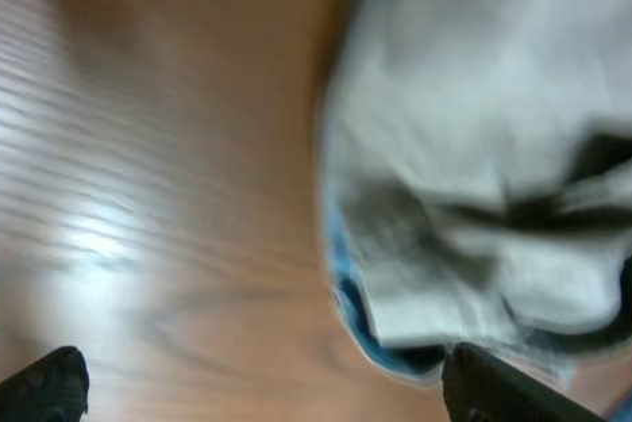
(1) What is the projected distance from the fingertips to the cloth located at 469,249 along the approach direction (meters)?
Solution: Roughly 0.101 m.
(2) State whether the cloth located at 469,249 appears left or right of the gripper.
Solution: Right.
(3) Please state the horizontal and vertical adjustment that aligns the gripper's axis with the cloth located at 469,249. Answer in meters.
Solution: 0.093 m to the right, 0.031 m down.
